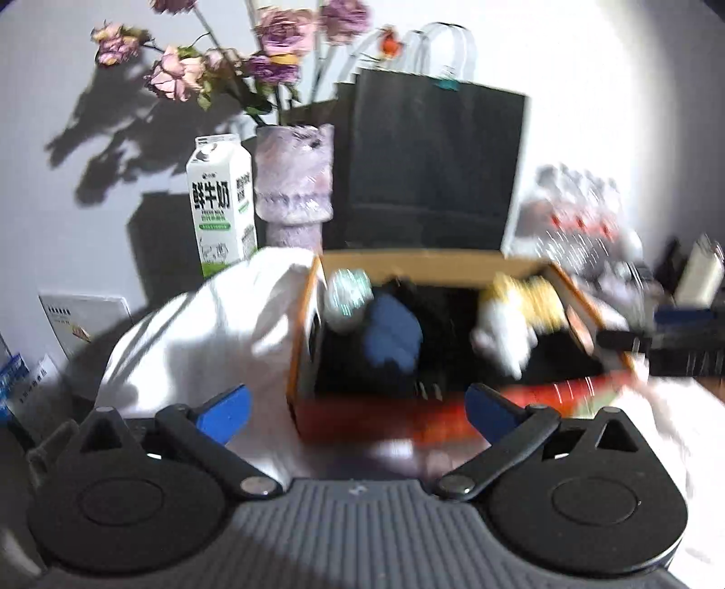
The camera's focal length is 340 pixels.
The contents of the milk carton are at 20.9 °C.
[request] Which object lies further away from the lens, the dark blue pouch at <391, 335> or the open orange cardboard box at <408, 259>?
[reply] the open orange cardboard box
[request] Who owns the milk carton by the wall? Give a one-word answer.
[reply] Unknown
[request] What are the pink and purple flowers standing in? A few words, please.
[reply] a textured, pale pinkish vase
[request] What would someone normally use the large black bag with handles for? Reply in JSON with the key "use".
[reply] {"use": "carrying shopping or gifts"}
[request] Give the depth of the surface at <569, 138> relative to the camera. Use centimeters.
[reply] 49.0 centimetres
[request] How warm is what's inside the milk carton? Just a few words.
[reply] 20.9 °C
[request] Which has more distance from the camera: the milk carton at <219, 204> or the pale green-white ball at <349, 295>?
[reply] the milk carton
